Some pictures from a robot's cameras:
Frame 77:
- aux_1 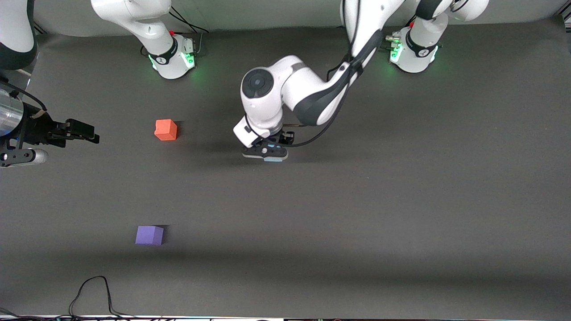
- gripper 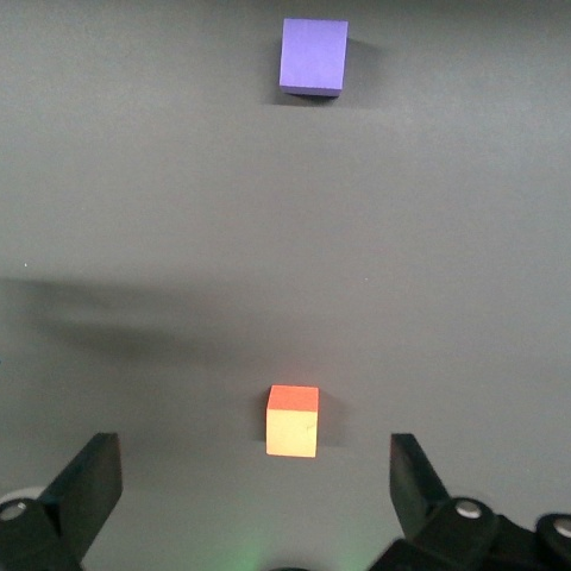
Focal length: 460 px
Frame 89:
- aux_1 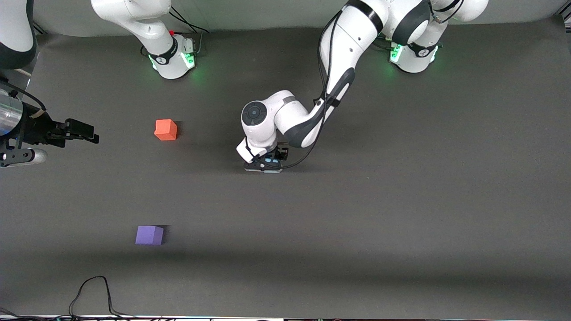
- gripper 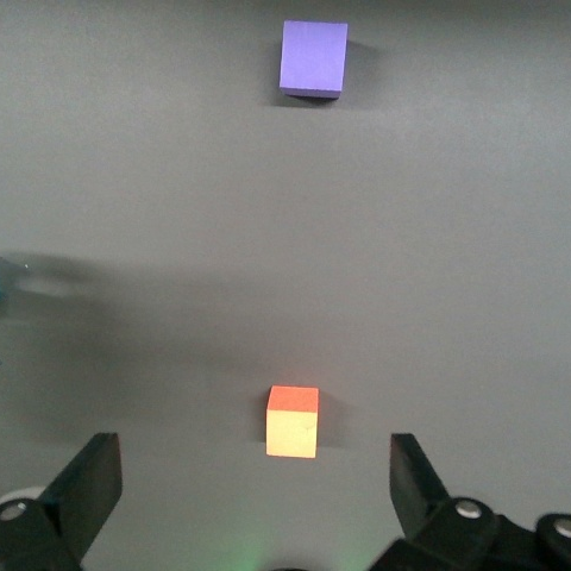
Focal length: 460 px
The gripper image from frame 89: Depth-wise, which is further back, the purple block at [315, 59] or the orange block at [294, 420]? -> the orange block
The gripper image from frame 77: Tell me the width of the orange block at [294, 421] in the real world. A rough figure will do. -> 6 cm
